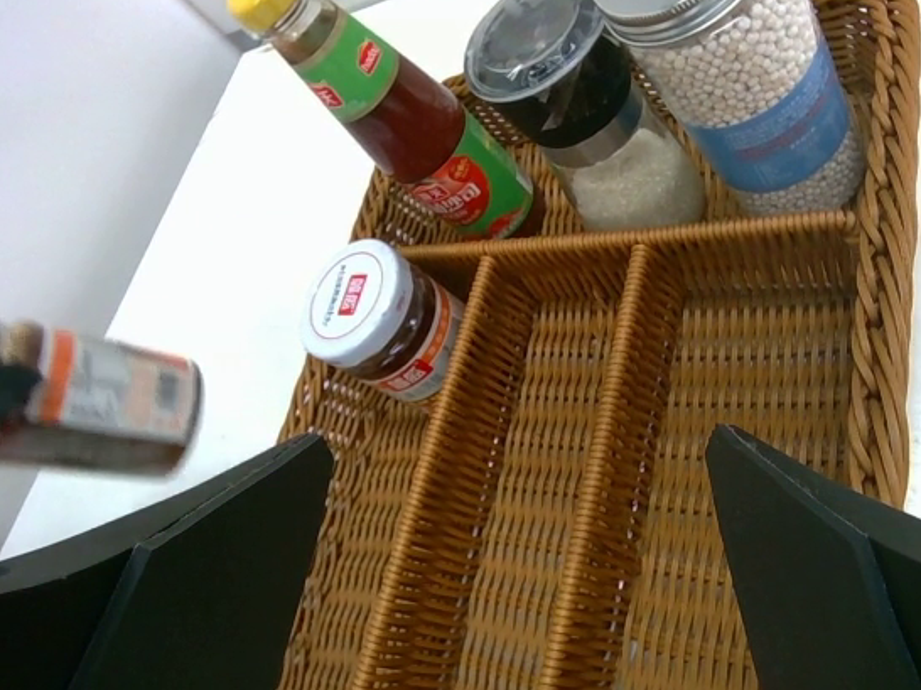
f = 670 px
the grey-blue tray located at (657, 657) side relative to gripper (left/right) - not visible
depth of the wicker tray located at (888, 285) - 0.222 metres
